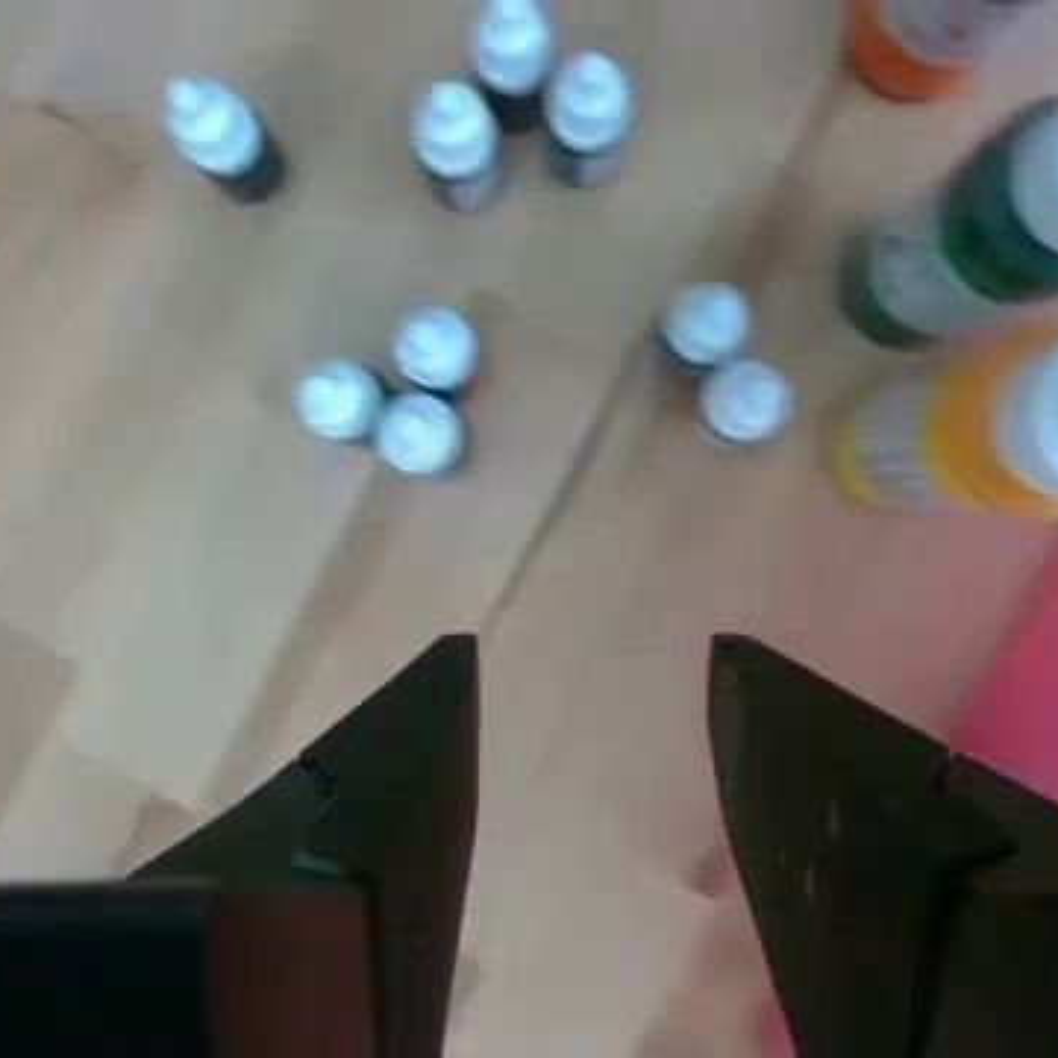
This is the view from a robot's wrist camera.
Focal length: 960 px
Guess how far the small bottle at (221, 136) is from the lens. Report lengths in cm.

20.6cm

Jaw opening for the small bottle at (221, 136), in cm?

1.7cm

